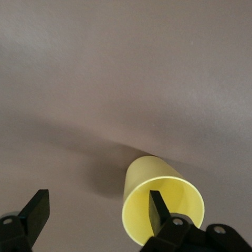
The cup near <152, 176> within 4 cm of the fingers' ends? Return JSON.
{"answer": false}

